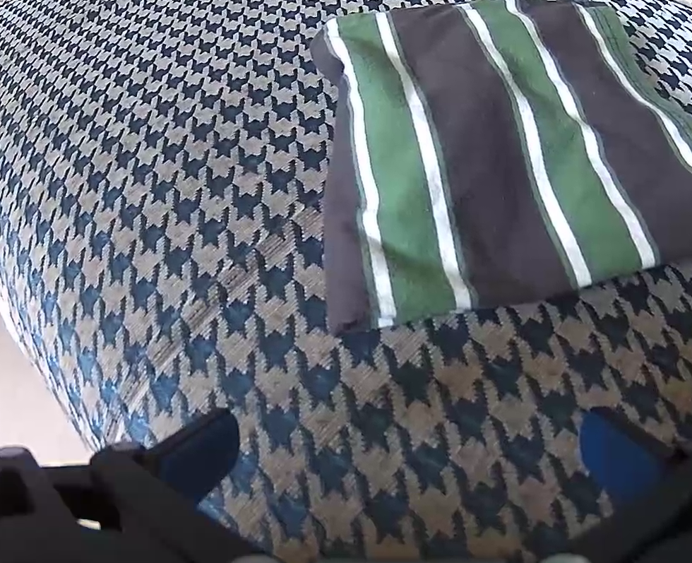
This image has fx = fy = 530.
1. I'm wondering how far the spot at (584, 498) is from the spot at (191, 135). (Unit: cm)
27.9
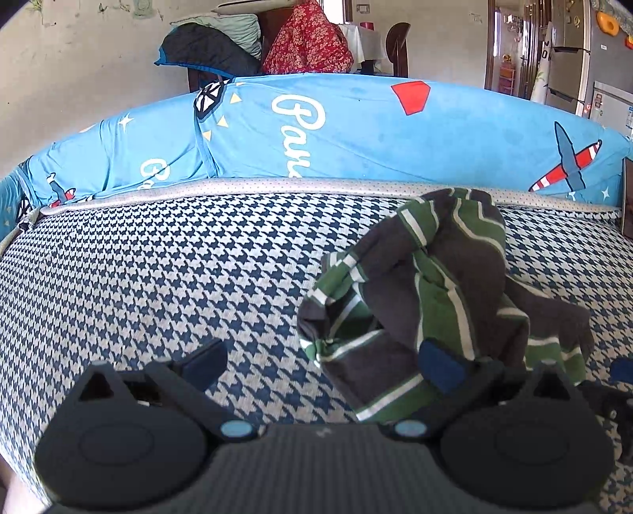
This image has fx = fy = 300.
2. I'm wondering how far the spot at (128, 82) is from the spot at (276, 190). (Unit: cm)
140.2
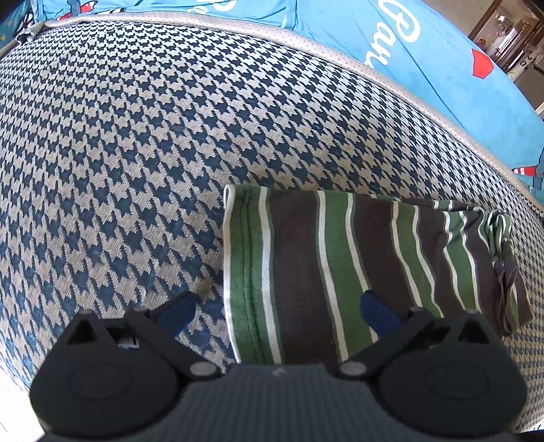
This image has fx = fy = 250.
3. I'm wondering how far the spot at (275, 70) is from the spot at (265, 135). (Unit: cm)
12.2
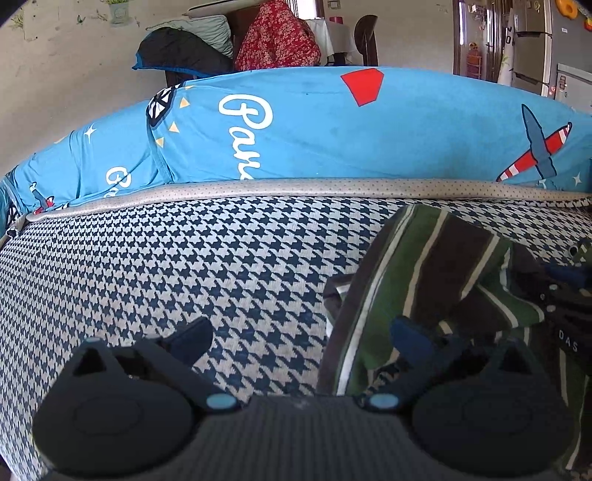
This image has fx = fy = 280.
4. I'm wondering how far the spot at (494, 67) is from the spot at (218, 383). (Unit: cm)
460.8
